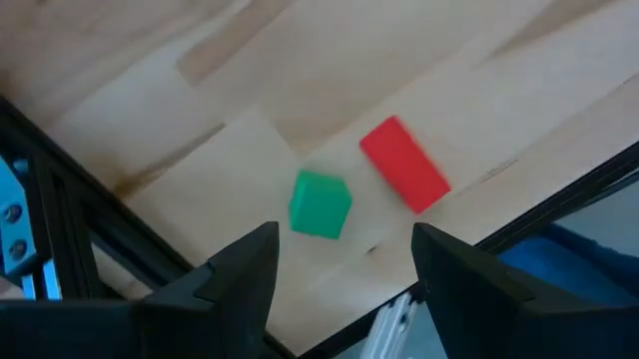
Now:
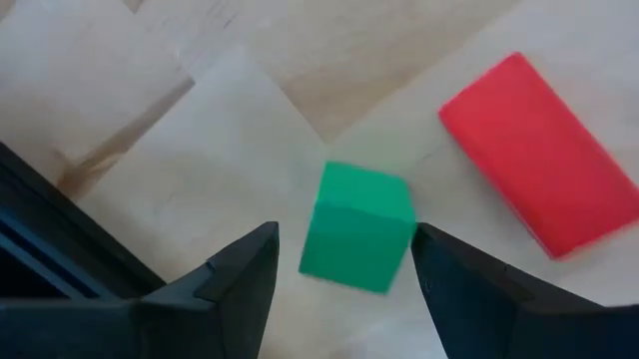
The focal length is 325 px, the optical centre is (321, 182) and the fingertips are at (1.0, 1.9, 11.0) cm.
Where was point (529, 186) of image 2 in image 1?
[402, 180]
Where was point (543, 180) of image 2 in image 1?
[408, 177]
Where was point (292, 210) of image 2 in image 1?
[278, 200]
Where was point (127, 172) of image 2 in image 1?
[167, 184]
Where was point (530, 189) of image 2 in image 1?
[403, 182]
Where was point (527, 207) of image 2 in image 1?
[402, 191]
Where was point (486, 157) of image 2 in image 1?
[383, 166]
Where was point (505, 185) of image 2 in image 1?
[392, 181]
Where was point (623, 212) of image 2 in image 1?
[441, 191]
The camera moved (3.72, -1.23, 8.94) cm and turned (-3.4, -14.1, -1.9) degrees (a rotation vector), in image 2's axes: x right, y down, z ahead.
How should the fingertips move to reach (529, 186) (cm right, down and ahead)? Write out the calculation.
Same point in image 1: (402, 180)
Lens distortion: small
Corrected for the turn = (402, 180) rotated by (3.4, 14.1, 1.9) degrees = (495, 164)
Parallax in x = 495 − 529 = -34 px
Pixels from centre = 495 − 321 = 174 px
Depth = (focal length × move right − pixels from centre × move ahead) / parallax = (325 × 3.72 − 174 × 8.94) / (-34) = (1209 − 1555.56) / (-34) = -346.56 / (-34) = 10.2 cm
Right of the camera = (x − centre x) × depth / focal length = (529 − 321) × 10.2 / 325 = 6.5 cm
Down from the camera = (y − centre y) × depth / focal length = (186 − 182) × 10.2 / 325 = 0.1 cm
From the fingertips = (right, down, depth) − fingertips = (6.5, 0.1, 10.2) − (1.0, 1.9, 11.0) = (5.5, -1.8, -0.8) cm
Between the fingers? no
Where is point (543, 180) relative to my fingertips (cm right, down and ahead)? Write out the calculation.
Same point in image 1: (408, 177)
Lens distortion: small
Corrected for the turn = (408, 177) rotated by (3.4, 14.1, 1.9) degrees = (503, 161)
Parallax in x = 503 − 543 = -40 px
Pixels from centre = 503 − 321 = 182 px
Depth = (focal length × move right − pixels from centre × move ahead) / parallax = (325 × 3.72 − 182 × 8.94) / (-40) = (1209 − 1627.08) / (-40) = -418.08 / (-40) = 10.5 cm
Right of the camera = (x − centre x) × depth / focal length = (543 − 321) × 10.5 / 325 = 7.2 cm
Down from the camera = (y − centre y) × depth / focal length = (180 − 182) × 10.5 / 325 = -0.1 cm
From the fingertips = (right, down, depth) − fingertips = (7.2, -0.1, 10.5) − (1.0, 1.9, 11.0) = (6.2, -2.0, -0.5) cm
Between the fingers? no
